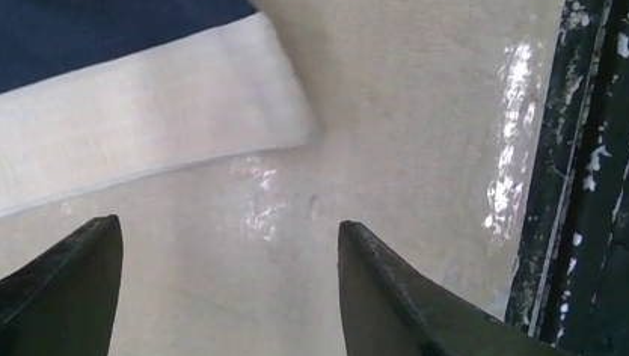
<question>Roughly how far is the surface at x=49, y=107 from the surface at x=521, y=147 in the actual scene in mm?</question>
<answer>About 142 mm.</answer>
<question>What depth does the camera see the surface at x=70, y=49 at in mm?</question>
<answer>About 184 mm.</answer>
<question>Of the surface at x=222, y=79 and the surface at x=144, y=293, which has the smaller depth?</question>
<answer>The surface at x=222, y=79.</answer>
